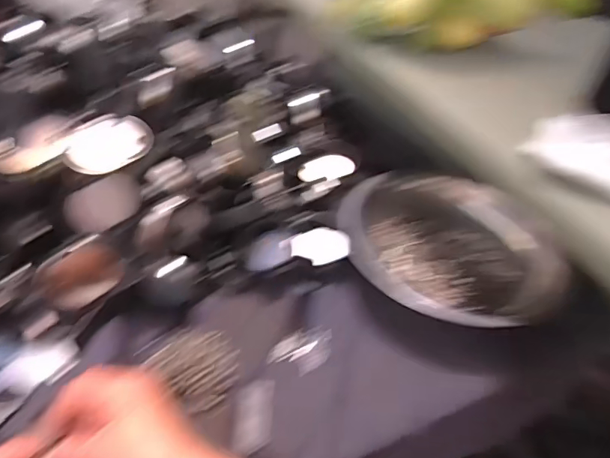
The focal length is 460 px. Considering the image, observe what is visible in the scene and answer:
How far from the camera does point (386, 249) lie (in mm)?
597

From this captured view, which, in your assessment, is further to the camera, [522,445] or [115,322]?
[522,445]

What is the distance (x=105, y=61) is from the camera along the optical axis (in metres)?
0.50

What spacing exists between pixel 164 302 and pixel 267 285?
114 mm

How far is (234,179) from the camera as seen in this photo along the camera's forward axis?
53.9 centimetres

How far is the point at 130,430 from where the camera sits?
0.32 m

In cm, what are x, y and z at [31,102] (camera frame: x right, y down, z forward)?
(-28.4, -13.2, 45.8)

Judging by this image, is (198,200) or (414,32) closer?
(198,200)

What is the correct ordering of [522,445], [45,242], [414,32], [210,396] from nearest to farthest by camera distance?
1. [210,396]
2. [45,242]
3. [414,32]
4. [522,445]

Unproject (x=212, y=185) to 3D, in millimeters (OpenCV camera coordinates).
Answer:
(-109, -53, 532)

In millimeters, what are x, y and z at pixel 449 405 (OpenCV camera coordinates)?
(135, 163, 457)

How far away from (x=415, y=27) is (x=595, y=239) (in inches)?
14.49

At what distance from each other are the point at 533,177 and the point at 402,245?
0.645ft

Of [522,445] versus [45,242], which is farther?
[522,445]

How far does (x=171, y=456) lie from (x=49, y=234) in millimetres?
294

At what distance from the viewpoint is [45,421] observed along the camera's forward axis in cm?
34.8

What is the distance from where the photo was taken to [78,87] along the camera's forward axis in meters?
0.50

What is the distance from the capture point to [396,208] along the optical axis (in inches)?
24.61

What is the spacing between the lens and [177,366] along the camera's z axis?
44.3 centimetres

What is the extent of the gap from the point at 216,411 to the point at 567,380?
1.578 feet

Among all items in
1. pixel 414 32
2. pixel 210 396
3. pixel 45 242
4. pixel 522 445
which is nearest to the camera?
pixel 210 396

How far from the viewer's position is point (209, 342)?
0.46 metres

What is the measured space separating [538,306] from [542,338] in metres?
0.19
